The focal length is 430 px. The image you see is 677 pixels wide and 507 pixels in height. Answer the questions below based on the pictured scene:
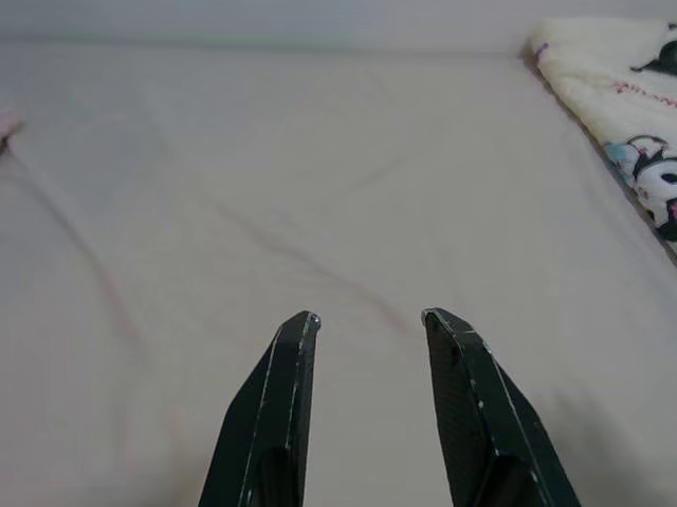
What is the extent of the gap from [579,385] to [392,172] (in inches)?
13.15

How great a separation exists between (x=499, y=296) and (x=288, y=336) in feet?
1.349

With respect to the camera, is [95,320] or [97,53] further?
[97,53]

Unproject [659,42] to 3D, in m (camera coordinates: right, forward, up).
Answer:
(0.612, 0.824, 0.404)

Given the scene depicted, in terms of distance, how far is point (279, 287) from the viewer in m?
0.439

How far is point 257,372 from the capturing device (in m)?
0.082

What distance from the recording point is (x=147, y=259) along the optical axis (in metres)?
0.449

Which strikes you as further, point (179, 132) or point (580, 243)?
point (179, 132)

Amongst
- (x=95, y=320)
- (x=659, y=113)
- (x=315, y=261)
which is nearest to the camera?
(x=95, y=320)

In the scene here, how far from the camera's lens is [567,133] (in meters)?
0.697

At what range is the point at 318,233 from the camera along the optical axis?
0.493m

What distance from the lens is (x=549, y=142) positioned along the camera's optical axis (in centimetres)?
67.6

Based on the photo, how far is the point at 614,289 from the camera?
1.578 feet

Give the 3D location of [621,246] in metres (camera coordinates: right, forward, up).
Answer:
(0.345, 0.526, 0.008)

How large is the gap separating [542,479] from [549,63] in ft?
3.029

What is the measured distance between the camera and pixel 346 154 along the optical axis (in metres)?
0.604

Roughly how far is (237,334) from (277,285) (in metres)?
0.066

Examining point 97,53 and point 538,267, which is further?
point 97,53

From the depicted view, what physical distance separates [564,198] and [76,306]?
593mm

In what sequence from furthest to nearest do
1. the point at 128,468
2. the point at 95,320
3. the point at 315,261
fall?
the point at 315,261 → the point at 95,320 → the point at 128,468

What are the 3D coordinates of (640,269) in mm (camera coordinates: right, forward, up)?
(353, 504, -20)

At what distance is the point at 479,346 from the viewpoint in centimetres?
8.6

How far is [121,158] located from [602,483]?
619 mm
